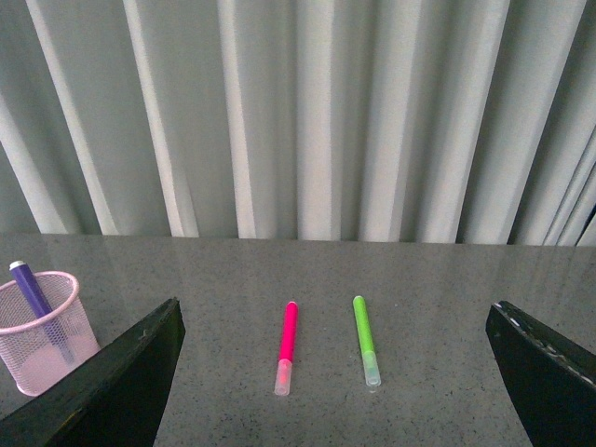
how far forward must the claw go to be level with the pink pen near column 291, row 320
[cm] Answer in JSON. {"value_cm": 26.5}
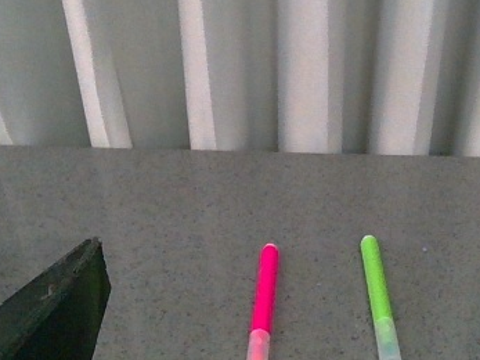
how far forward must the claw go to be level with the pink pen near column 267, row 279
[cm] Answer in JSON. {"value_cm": 25.7}
